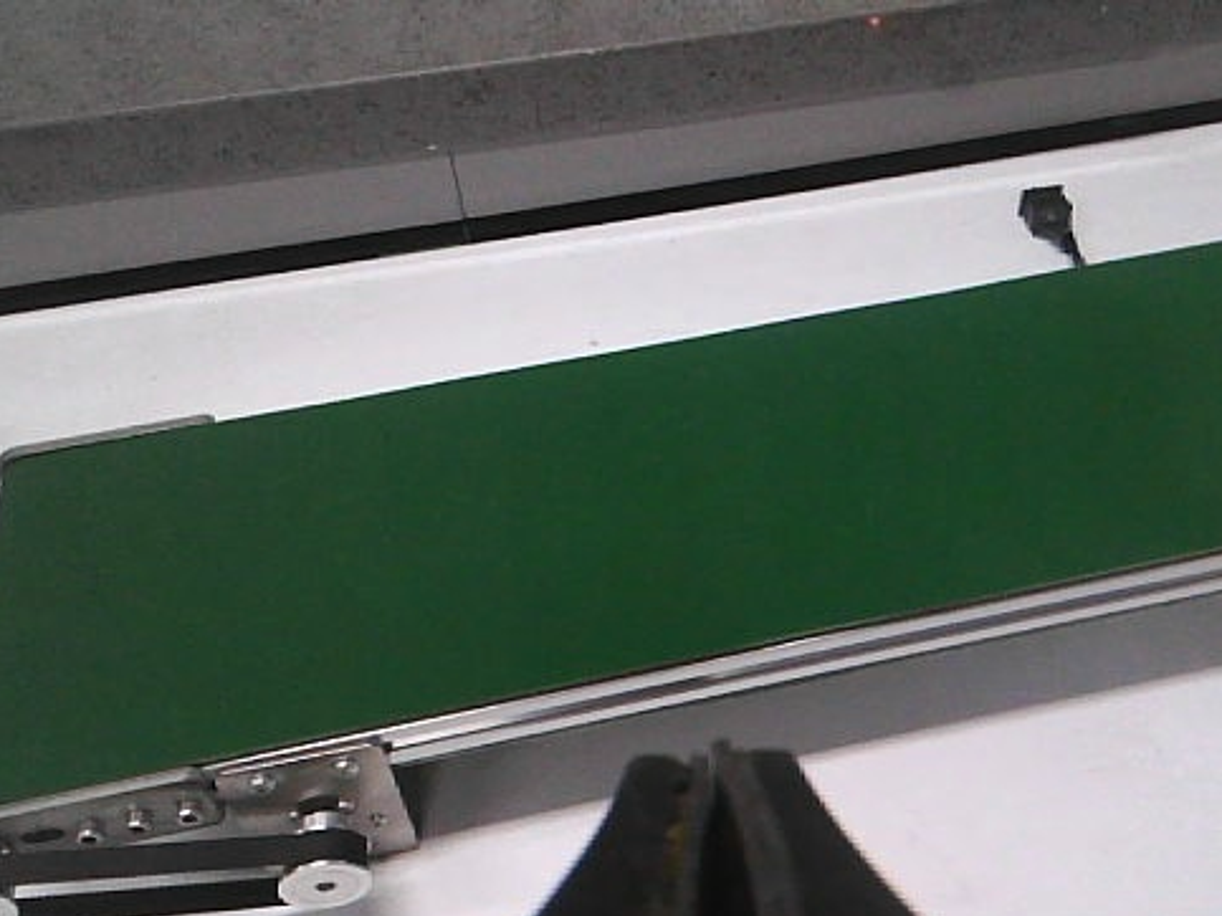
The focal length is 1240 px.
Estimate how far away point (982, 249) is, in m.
0.622
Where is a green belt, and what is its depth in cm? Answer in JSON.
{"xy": [729, 507], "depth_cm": 42.9}
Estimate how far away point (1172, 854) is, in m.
0.415
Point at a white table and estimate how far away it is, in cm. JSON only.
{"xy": [1160, 864], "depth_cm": 41.3}
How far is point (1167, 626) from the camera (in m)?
0.475
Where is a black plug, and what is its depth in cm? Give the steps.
Pixel: (1051, 221)
Endpoints: (1040, 188), (1055, 255)
Size in the image = √((1055 - 1040)² + (255 - 188)²) = 69 px
True size ≈ 3.6 cm
Depth = focal length × true size / size in the image = 1240 × 3.6 / 69 = 64.7 cm
